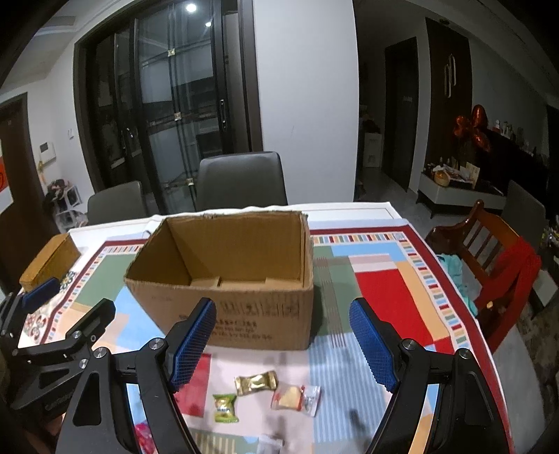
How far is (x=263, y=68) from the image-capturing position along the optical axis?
93.6cm

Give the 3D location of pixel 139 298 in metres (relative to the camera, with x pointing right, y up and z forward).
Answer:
(-0.186, -0.075, 0.228)

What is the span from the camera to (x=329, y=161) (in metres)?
1.278

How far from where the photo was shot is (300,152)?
4.106 ft

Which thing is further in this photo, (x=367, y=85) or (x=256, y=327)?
(x=367, y=85)

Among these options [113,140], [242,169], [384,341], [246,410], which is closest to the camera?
[384,341]

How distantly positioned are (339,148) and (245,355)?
1.268 meters

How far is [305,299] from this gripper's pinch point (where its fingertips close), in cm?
8.2

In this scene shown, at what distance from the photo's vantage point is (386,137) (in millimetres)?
2745

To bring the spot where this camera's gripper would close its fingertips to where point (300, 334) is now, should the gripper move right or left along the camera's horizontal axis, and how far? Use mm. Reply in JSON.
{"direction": "right", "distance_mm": 21}

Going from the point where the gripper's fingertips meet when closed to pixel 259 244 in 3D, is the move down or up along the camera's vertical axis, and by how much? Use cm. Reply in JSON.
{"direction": "up", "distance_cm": 3.0}

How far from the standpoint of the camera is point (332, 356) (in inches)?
10.82

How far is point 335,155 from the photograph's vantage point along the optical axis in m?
1.254

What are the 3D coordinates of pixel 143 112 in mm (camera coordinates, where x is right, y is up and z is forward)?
(-1017, 938, 1124)

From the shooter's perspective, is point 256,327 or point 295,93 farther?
point 295,93

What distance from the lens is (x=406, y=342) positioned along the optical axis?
72mm

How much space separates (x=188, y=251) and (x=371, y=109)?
3698mm

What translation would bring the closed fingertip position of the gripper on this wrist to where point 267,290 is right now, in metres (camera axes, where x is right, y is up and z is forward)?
(-0.016, -0.010, 0.068)

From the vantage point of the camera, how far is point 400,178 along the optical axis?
2.612m

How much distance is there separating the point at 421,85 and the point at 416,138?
27.18 inches

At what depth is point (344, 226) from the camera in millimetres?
553

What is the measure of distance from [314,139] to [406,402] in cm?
134.1

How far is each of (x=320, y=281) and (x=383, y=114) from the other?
11.188 ft

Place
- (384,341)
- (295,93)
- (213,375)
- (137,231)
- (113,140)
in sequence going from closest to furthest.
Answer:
(384,341), (213,375), (137,231), (295,93), (113,140)

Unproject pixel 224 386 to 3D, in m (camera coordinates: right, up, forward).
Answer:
(-0.082, -0.203, 0.244)

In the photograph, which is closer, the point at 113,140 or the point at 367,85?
the point at 113,140

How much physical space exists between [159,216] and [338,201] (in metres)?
1.144
